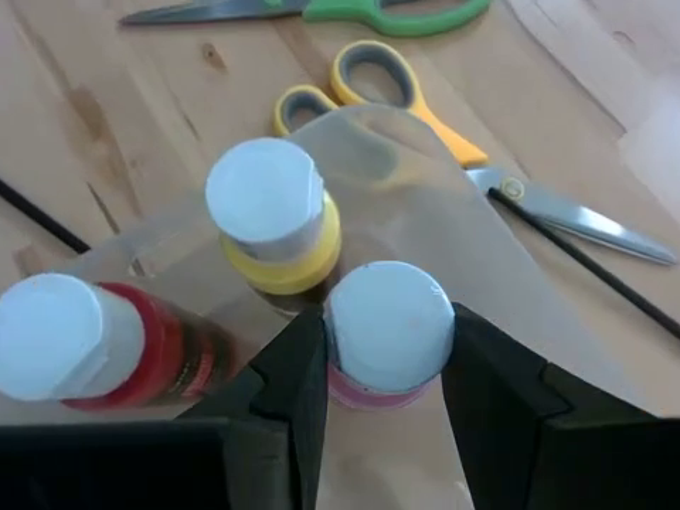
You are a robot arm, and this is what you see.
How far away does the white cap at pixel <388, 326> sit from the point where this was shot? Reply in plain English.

Seen from the camera, the white cap at pixel <388, 326> lies at a depth of 9.3 cm.

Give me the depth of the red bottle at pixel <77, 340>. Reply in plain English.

The red bottle at pixel <77, 340> has a depth from the camera of 9.9 cm.

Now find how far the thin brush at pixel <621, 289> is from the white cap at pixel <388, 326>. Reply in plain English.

The thin brush at pixel <621, 289> lies at a distance from the white cap at pixel <388, 326> of about 15.9 cm.

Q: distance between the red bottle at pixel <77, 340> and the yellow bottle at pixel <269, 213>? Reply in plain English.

The red bottle at pixel <77, 340> and the yellow bottle at pixel <269, 213> sit about 4.9 cm from each other.

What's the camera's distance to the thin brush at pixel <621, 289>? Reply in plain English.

The estimated depth of the thin brush at pixel <621, 289> from the camera is 20.1 cm.

